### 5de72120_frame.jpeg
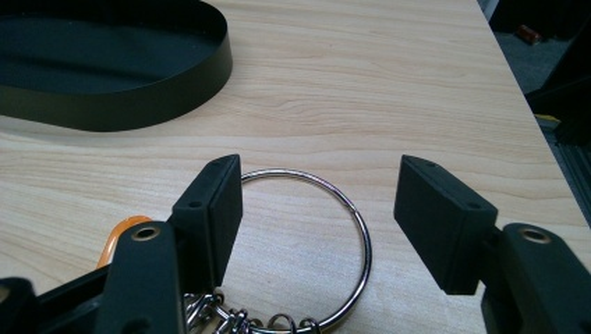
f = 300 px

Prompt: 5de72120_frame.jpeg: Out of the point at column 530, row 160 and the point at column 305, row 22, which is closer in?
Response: point at column 530, row 160

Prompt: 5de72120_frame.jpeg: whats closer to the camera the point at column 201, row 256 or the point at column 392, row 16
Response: point at column 201, row 256

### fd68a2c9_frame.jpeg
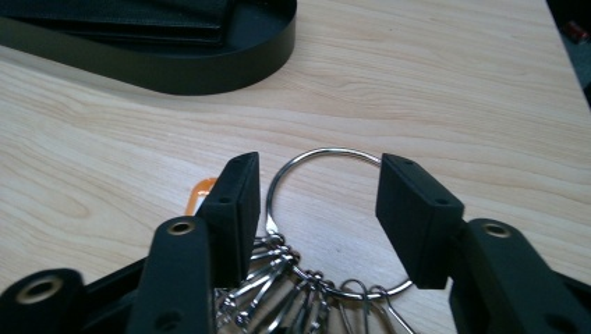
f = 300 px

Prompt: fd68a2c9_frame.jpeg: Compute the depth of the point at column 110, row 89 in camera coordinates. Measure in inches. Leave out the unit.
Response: 8.2

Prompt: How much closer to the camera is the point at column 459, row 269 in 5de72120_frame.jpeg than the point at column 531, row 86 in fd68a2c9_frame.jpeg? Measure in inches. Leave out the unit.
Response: 6.4

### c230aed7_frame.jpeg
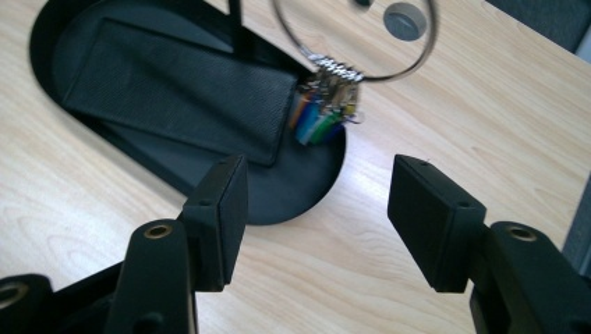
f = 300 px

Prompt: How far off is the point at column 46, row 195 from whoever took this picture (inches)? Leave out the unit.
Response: 10.1

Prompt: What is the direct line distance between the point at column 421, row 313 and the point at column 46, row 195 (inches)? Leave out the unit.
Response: 13.5

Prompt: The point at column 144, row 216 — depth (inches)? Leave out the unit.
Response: 10.3

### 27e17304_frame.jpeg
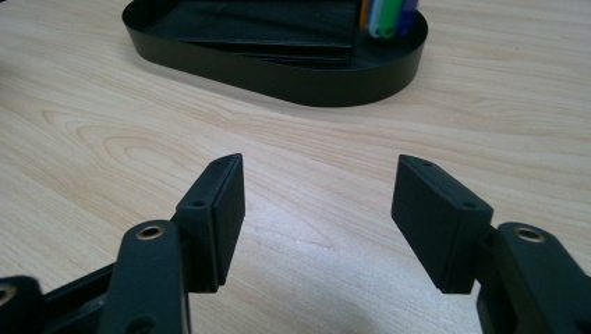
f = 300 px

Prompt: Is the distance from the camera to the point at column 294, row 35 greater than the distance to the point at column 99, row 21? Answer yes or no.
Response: no

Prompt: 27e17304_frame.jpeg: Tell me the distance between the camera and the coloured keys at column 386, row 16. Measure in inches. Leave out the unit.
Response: 10.0

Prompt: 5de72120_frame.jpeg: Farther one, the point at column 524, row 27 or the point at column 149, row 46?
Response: point at column 524, row 27

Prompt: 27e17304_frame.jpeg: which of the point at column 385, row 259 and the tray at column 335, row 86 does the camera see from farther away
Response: tray at column 335, row 86

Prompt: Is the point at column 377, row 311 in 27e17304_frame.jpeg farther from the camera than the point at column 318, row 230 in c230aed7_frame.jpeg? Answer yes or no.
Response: no

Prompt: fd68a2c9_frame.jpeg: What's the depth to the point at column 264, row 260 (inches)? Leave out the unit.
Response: 5.4

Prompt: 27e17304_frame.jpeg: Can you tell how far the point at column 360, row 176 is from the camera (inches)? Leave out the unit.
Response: 6.9

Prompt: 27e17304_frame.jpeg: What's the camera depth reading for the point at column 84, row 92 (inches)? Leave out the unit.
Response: 9.9

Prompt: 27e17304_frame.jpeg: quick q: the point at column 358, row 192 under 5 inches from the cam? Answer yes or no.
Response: no

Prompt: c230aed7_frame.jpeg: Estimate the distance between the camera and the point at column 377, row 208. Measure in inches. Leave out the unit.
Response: 11.2

